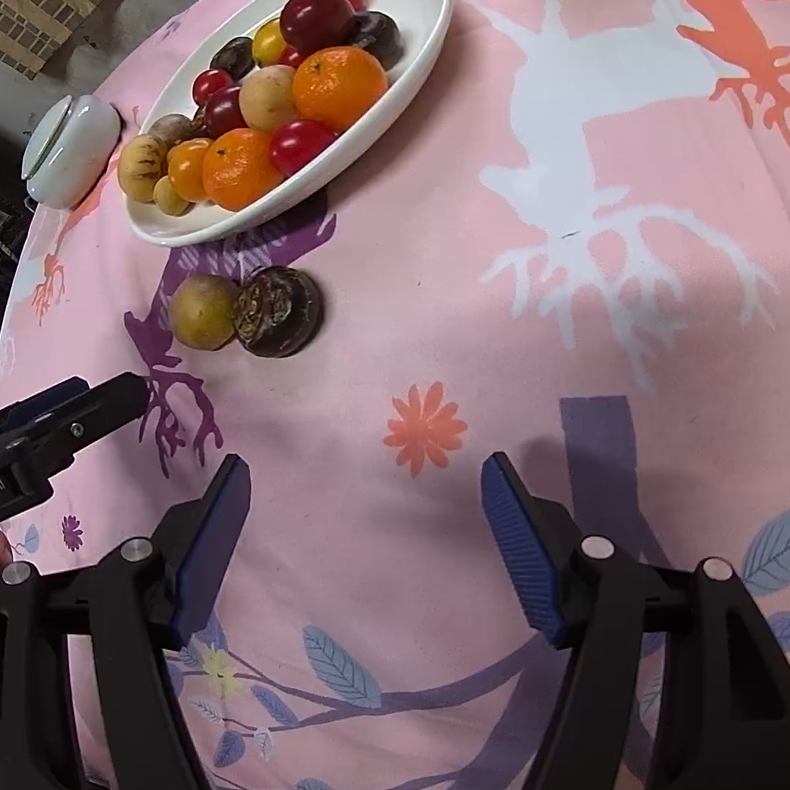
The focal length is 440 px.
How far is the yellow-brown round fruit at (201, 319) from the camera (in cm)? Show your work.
Physical size ≈ 3.7 cm
Edges: (199, 350), (205, 274)
Size in pixels = √((205 − 199)² + (350 − 274)²) = 76 px
Distance from the camera = focal length × physical size ÷ size in pixels = 440 × 3.7 ÷ 76 = 21.4 cm
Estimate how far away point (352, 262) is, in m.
0.192
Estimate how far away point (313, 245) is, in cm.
20.6
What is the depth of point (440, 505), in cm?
14.7
